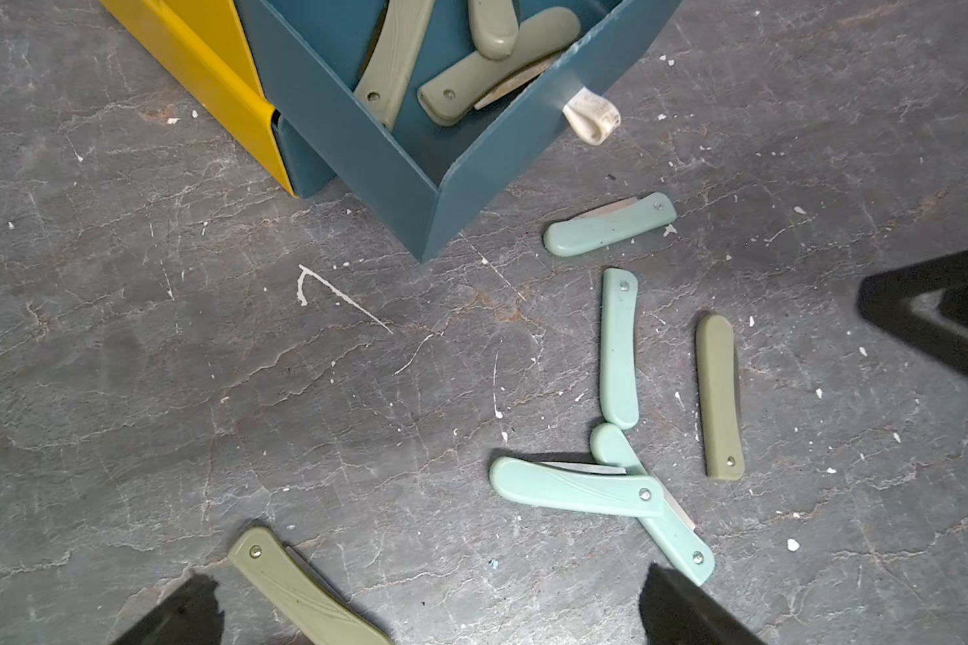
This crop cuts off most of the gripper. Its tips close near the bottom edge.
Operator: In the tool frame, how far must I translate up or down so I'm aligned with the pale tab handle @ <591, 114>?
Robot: up by 3.5in
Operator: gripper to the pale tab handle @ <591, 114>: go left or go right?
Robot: right
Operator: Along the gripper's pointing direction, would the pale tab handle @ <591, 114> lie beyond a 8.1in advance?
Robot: no
